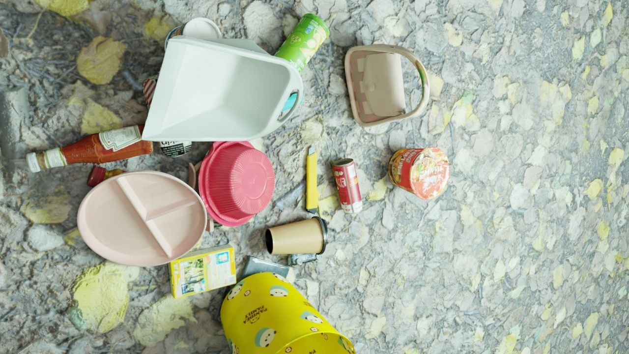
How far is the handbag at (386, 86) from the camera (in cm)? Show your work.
Opposite edges: (346, 84), (429, 84)
True size parallel to the image plane ≈ 18.8 cm
Size in the image = 429 − 346 = 83 px
Focal length ≈ 450 px
Depth = focal length × true size / size in the image = 450 × 18.8 / 83 = 101.9 cm
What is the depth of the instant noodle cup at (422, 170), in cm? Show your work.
Opposite edges: (387, 173), (449, 173)
True size parallel to the image plane ≈ 16.4 cm
Size in the image = 449 − 387 = 62 px
Depth = focal length × true size / size in the image = 450 × 16.4 / 62 = 119.0 cm
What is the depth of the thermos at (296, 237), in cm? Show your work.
Opposite edges: (265, 236), (326, 235)
True size parallel to the image plane ≈ 14.5 cm
Size in the image = √((326 − 265)² + (236 − 235)²) = 61 px
Depth = focal length × true size / size in the image = 450 × 14.5 / 61 = 107.0 cm
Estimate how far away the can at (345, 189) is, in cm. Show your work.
Opposite edges: (342, 158), (354, 213)
True size parallel to the image plane ≈ 14.0 cm
Size in the image = √((354 − 342)² + (213 − 158)²) = 56 px
Depth = focal length × true size / size in the image = 450 × 14.0 / 56 = 112.5 cm
